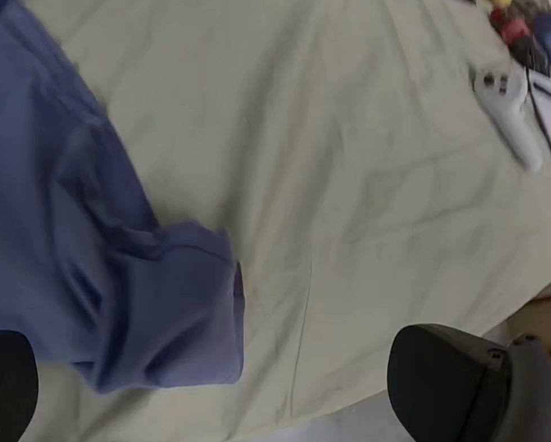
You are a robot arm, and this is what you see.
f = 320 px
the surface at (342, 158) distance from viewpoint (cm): 22
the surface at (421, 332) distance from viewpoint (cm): 8
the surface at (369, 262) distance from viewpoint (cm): 21
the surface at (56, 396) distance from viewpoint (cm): 13
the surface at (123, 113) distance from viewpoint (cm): 18
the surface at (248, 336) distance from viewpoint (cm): 18
